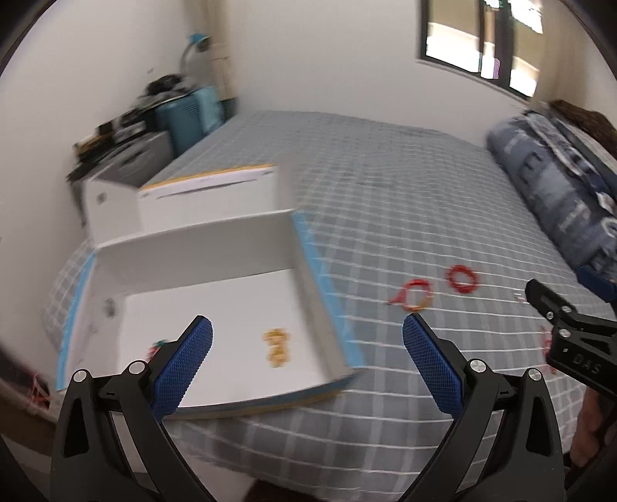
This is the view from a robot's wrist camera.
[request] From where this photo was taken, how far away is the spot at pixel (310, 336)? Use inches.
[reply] About 12.8in
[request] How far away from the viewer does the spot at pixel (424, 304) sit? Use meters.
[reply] About 0.355m
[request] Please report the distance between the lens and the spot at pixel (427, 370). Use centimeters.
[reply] About 7.9cm
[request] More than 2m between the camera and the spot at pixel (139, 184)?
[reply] No
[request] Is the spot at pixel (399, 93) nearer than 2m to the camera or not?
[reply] Yes
